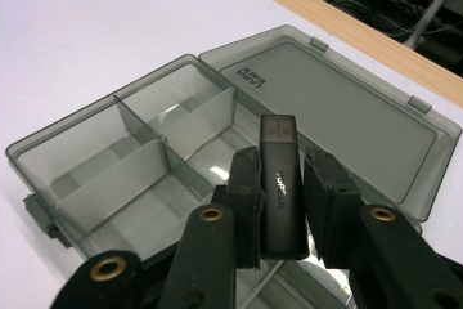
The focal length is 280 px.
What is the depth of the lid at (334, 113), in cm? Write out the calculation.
True span: about 21.2 cm
Endpoints: (222, 46), (441, 178)
Span in pixels = sqrt((441 - 222)^2 + (178 - 46)^2) = 256 px
Distance = focal length * true span / span in pixels = 280 * 21.2 / 256 = 23.2 cm
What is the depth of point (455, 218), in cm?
21.0
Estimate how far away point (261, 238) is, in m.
0.084
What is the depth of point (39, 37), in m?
0.258
